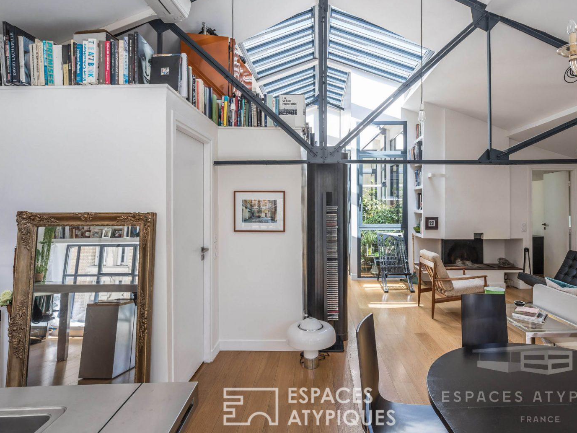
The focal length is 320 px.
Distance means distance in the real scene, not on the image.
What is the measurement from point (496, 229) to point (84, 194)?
227 inches

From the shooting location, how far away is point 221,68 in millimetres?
2809

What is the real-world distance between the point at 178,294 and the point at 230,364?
3.33 feet

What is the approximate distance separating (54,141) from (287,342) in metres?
2.42

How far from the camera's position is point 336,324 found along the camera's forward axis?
10.9ft

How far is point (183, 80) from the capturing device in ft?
8.11

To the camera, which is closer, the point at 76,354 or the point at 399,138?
the point at 76,354

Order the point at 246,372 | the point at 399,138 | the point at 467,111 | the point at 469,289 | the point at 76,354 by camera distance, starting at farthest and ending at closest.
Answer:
the point at 399,138
the point at 467,111
the point at 469,289
the point at 246,372
the point at 76,354

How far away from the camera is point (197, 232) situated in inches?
113

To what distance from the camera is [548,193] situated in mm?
6094

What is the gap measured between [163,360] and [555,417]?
2.11 metres

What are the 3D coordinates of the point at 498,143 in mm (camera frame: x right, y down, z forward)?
(3575, -1231, 5235)

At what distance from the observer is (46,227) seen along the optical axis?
210cm

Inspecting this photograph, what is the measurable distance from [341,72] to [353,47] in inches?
50.1

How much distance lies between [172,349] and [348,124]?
5565 millimetres

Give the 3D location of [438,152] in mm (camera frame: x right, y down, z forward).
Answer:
(2602, -1107, 5391)

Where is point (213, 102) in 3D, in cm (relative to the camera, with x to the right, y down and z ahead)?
(-71, -109, 315)

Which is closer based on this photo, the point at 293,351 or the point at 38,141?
the point at 38,141

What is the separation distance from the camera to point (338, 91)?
729 centimetres

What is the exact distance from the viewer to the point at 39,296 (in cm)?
207

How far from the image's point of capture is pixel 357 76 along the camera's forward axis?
5797mm

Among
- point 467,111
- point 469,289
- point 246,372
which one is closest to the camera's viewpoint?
point 246,372

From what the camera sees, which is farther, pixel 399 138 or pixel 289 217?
pixel 399 138
